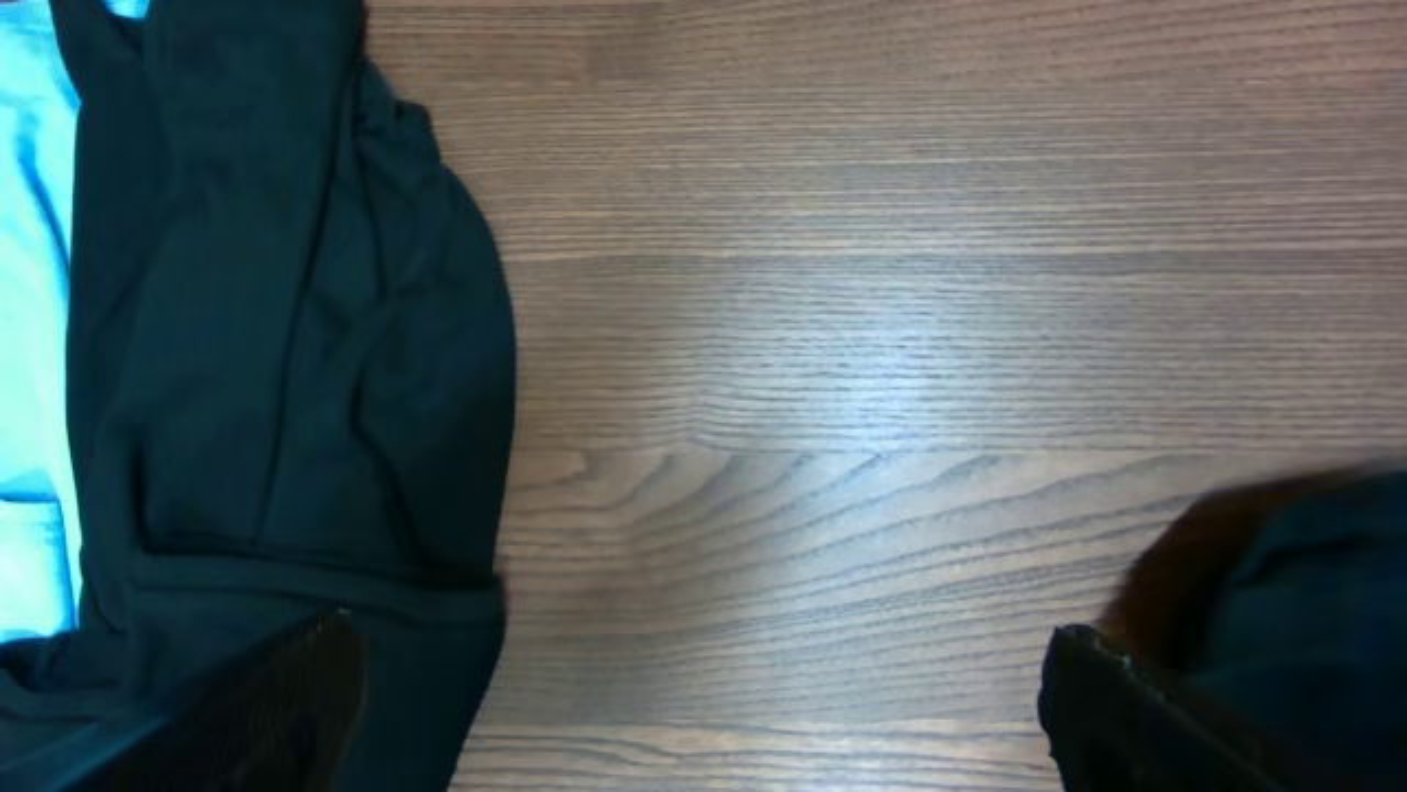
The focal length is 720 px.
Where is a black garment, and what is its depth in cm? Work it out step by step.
Position in the image: (291, 320)
Edges: (68, 373), (511, 406)
Span in pixels = √((511 − 68)² + (406 − 373)²) = 444 px
Physical span ≈ 18.9 cm
Depth = focal length × physical span ÷ span in pixels = 720 × 18.9 ÷ 444 = 30.6 cm
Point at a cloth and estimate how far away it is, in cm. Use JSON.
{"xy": [40, 537], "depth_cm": 30.6}
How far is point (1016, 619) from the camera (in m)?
0.320
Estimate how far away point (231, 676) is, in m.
0.073
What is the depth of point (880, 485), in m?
0.323
